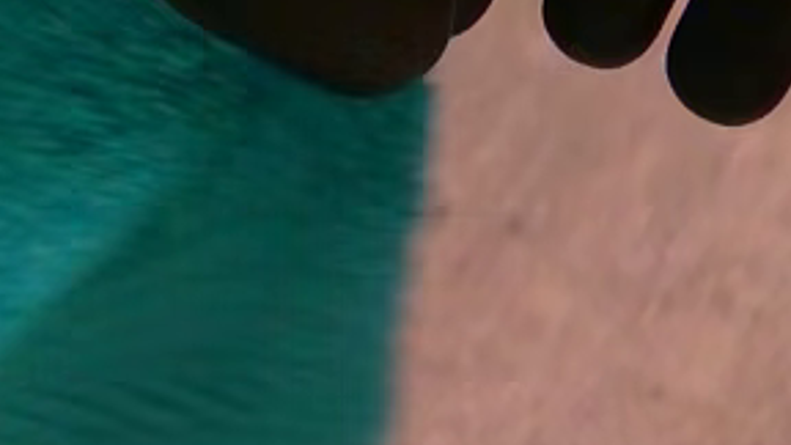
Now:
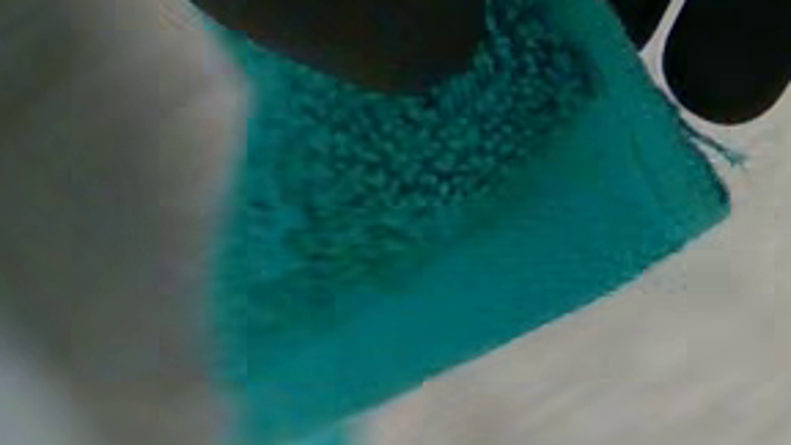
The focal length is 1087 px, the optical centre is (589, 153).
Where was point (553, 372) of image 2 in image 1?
out of view
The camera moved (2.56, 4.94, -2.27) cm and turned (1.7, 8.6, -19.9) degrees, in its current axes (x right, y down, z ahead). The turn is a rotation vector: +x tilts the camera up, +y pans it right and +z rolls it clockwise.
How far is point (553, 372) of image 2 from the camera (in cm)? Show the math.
Match in image 1: out of view, so can't triangulate
Estimated depth: about 51.0 cm
